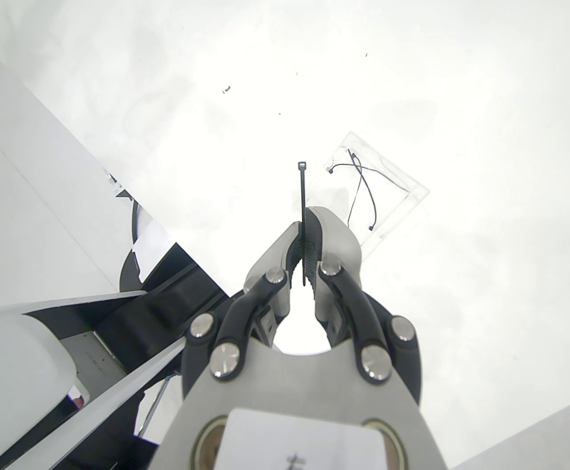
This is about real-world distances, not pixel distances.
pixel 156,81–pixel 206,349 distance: 35cm
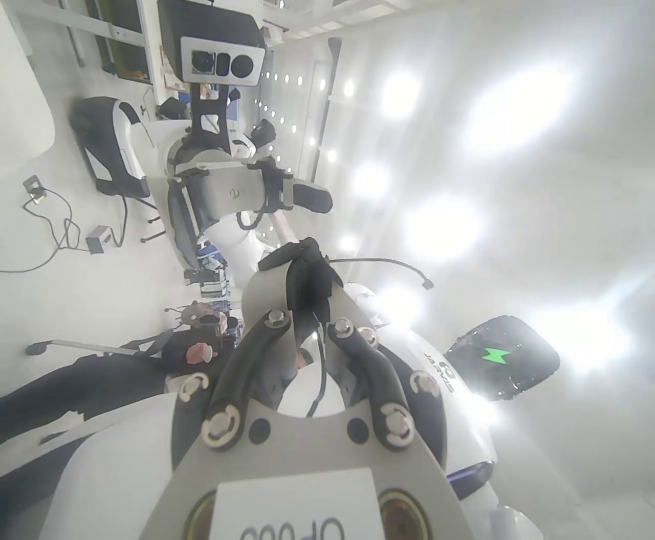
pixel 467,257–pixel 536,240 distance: 76cm
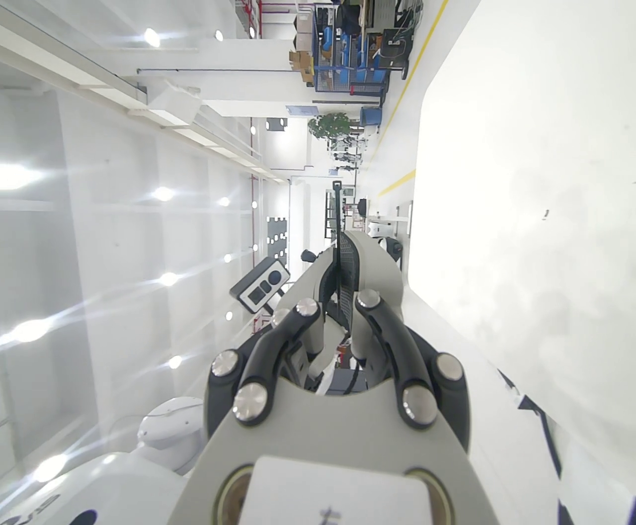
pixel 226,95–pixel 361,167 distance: 362cm
